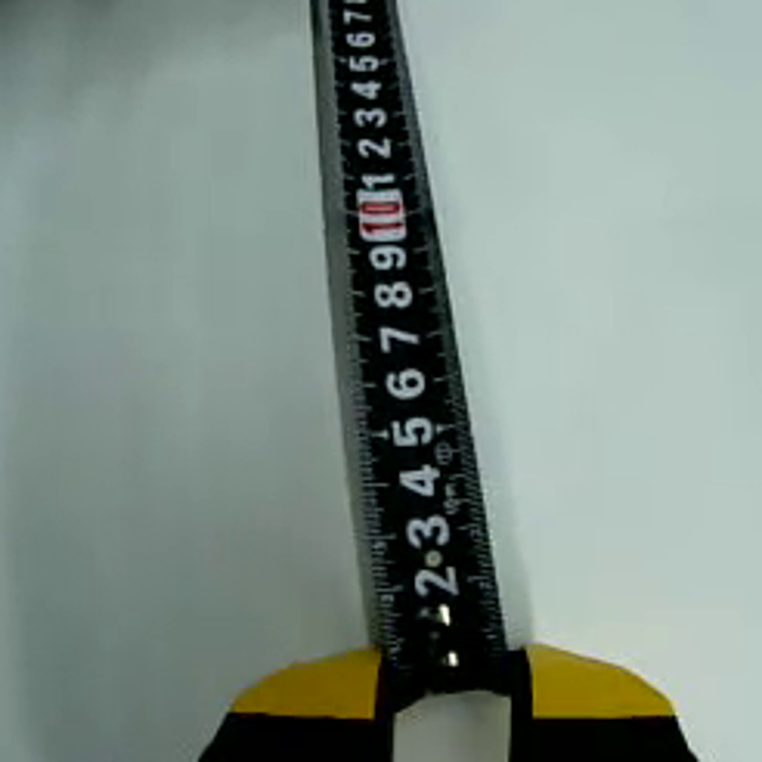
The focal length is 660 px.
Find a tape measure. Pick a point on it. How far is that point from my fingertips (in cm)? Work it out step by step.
Where the fingertips would meet: at (472, 625), depth ≈ 12.5 cm
Tape measure: at (416, 472), depth ≈ 12.0 cm
Forward = object depth - fingertip depth = 12.0 - 12.5 = -0.5 cm
Right of the fingertips ≈ -1.1 cm
Down from the fingertips ≈ -3.4 cm
Distance = √(forward² + right² + down²) = √((-0.5)² + (-1.1)² + (-3.4)²) = 3.6 cm
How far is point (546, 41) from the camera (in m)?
0.180
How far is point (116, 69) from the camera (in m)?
0.186
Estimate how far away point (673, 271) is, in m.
0.155
